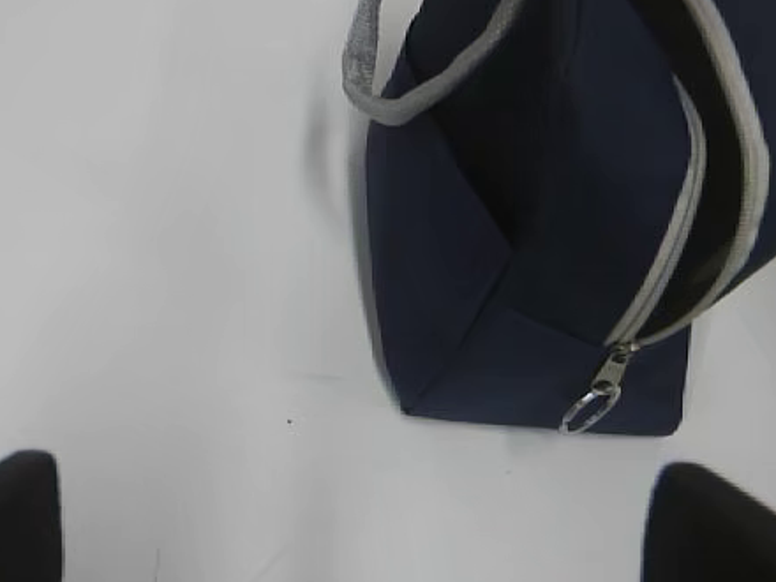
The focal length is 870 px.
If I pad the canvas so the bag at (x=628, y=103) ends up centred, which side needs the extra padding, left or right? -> Right.
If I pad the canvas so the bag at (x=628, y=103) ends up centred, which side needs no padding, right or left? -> Left.
